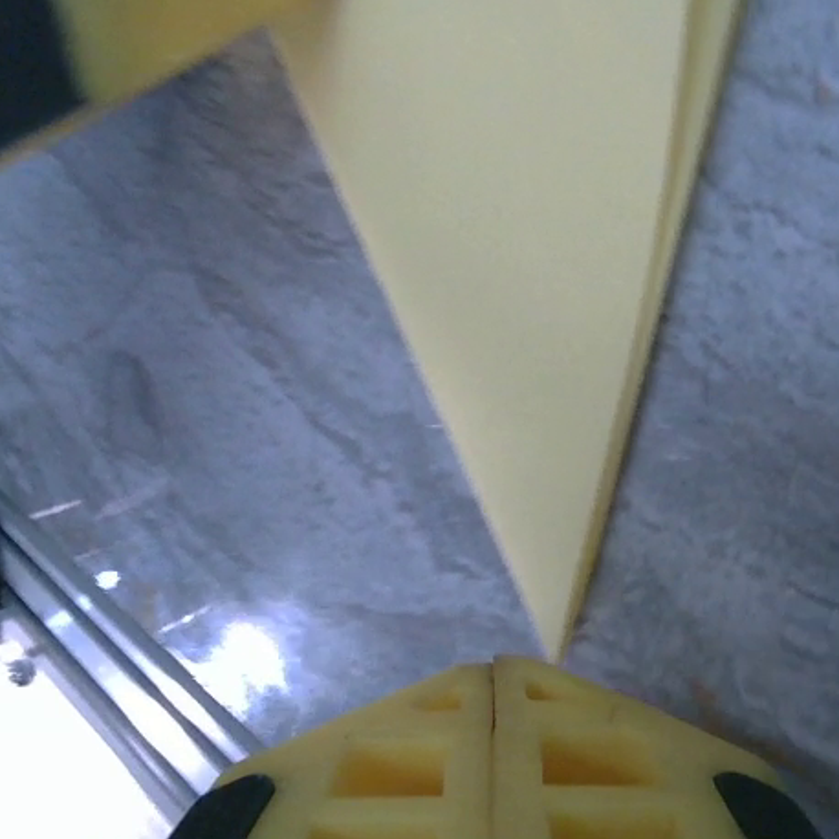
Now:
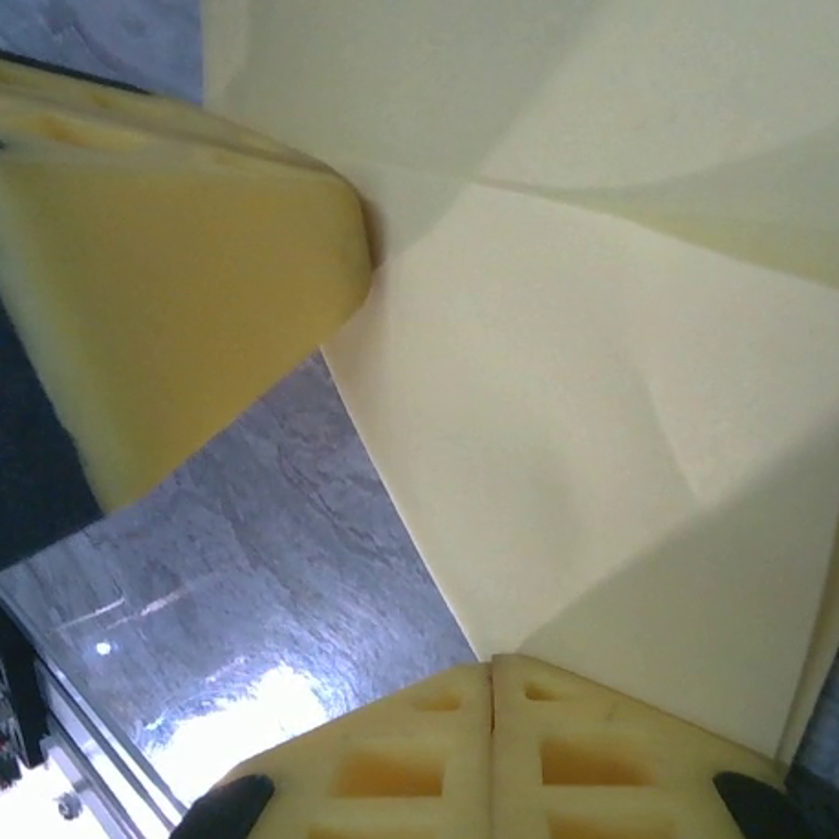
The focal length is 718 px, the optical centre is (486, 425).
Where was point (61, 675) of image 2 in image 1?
[17, 531]
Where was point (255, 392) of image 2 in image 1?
[221, 14]
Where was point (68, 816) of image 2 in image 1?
[21, 682]
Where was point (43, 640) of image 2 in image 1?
out of view
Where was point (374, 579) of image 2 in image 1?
[325, 279]
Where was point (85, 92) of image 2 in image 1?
out of view
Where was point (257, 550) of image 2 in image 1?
[217, 295]
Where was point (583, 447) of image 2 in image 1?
[508, 64]
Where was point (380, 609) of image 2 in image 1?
[329, 309]
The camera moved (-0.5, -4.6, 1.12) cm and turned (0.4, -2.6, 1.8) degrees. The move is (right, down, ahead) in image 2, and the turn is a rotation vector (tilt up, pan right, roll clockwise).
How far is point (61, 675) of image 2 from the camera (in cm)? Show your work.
In image 1: (17, 531)
Lens distortion: small
Without the rotation = (17, 531) rotated by (-0.4, 2.6, -1.8) degrees = (65, 547)
Parallax in y = 547 - 675 = -128 px
Pixels from centre = 547 - 425 = 122 px
Depth = (focal length * move down - pixels from centre * move ahead) / parallax = (718 * (-4.6) - 122 * 1.12) / (-128) = (-3302.8 - 136.64) / (-128) = -3439.44 / (-128) = 26.9 cm
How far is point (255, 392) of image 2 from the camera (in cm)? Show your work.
In image 1: (221, 14)
Lens distortion: small
Without the rotation = (221, 14) rotated by (-0.4, 2.6, -1.8) degrees = (246, 35)
Parallax in y = 35 - 392 = -357 px
Pixels from centre = 35 - 425 = -390 px
Depth = (focal length * move down - pixels from centre * move ahead) / parallax = (718 * (-4.6) - (-390) * 1.12) / (-357) = (-3302.8 - (-436.8)) / (-357) = -2866 / (-357) = 8.0 cm
